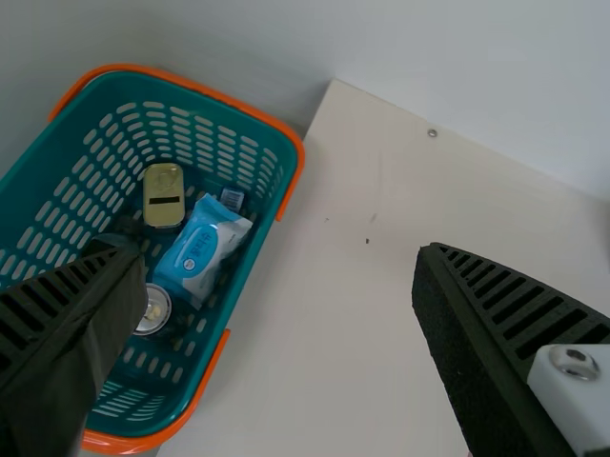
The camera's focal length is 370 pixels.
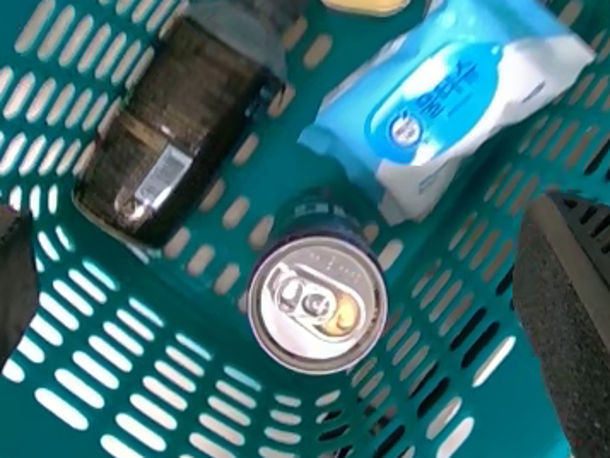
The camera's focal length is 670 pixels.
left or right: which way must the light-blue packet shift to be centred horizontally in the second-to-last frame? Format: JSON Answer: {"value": "right"}
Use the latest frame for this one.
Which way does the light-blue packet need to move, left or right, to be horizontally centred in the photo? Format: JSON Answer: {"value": "left"}
